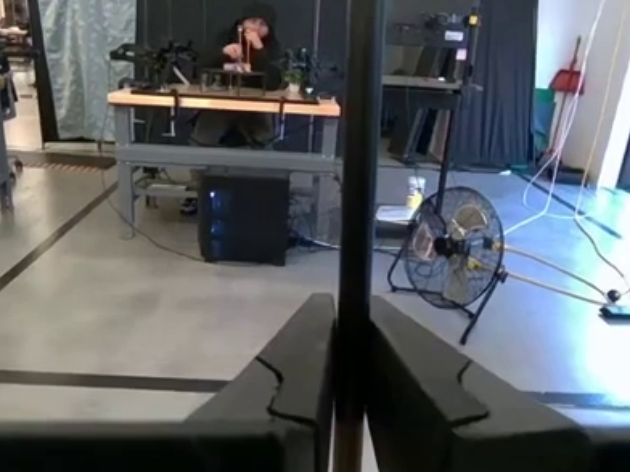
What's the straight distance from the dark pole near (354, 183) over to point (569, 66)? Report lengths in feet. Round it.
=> 18 feet
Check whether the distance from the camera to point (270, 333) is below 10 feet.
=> yes
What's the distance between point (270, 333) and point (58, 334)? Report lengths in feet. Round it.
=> 3 feet
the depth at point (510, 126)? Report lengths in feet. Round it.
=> 17 feet
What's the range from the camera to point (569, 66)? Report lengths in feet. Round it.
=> 16 feet
